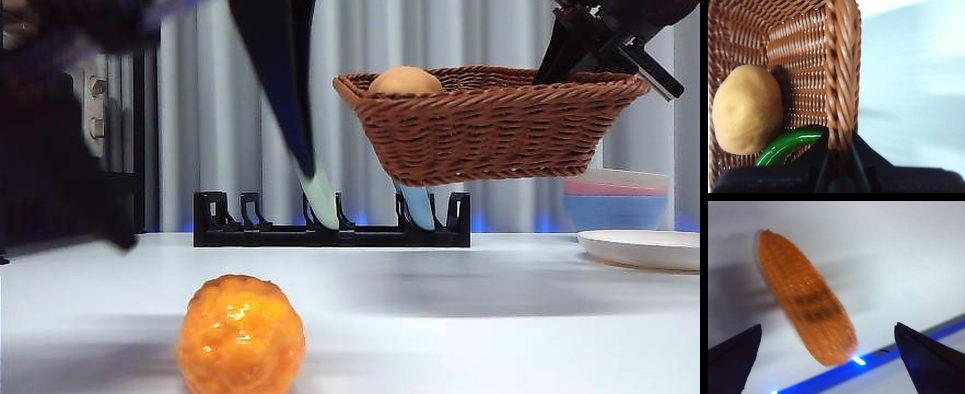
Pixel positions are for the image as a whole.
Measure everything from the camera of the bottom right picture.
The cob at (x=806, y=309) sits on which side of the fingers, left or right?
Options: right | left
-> left
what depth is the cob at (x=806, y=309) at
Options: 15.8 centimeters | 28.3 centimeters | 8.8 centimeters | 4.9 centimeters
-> 15.8 centimeters
